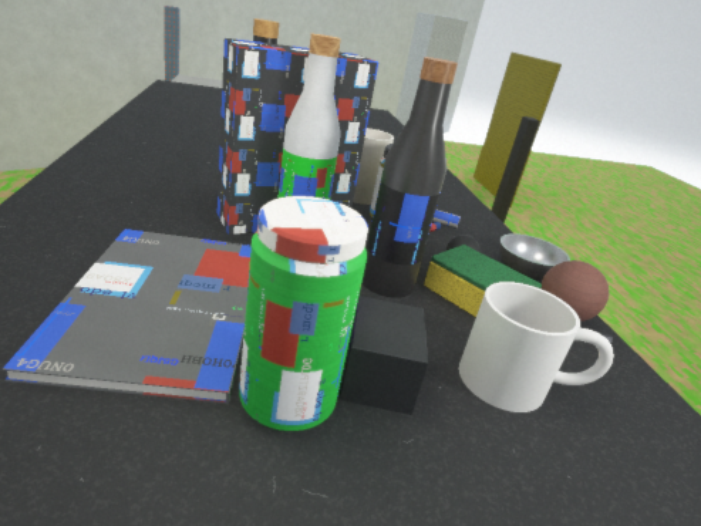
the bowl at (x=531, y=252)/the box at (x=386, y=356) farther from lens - the bowl
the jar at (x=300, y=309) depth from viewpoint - 10.6 inches
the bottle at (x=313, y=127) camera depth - 18.9 inches
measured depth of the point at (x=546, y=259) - 24.3 inches
